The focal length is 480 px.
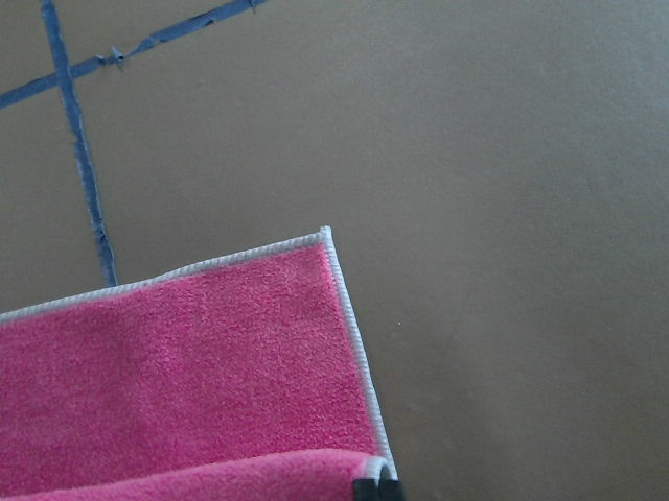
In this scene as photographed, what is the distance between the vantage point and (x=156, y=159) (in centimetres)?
28.4

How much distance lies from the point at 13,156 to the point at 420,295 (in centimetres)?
26.0

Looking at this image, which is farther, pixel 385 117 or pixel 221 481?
pixel 385 117

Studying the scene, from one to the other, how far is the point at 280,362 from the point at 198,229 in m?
0.09

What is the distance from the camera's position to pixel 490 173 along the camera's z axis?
0.857ft

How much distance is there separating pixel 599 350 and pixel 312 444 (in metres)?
0.15

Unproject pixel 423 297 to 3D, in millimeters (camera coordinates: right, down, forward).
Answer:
(46, 25, 250)

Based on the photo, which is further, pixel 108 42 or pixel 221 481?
pixel 108 42

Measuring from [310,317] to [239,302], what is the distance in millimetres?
39

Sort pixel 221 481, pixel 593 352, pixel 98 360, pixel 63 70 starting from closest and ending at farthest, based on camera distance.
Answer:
pixel 221 481 < pixel 593 352 < pixel 98 360 < pixel 63 70

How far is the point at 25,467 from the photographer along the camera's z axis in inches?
9.83

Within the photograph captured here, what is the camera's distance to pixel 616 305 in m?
0.24

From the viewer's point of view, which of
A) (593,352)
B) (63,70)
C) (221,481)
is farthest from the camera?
(63,70)

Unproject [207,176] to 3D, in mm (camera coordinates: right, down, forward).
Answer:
(-74, -41, 277)

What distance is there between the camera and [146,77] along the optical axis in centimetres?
29.9

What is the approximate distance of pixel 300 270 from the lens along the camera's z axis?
0.842ft

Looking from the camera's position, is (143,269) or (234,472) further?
(143,269)

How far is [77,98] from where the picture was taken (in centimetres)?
30.1

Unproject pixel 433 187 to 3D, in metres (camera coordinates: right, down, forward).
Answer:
(0.053, -0.034, 0.263)

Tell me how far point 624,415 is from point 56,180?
1.089 feet

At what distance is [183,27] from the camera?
304 mm

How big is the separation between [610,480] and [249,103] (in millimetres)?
271

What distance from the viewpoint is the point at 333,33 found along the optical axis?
292mm
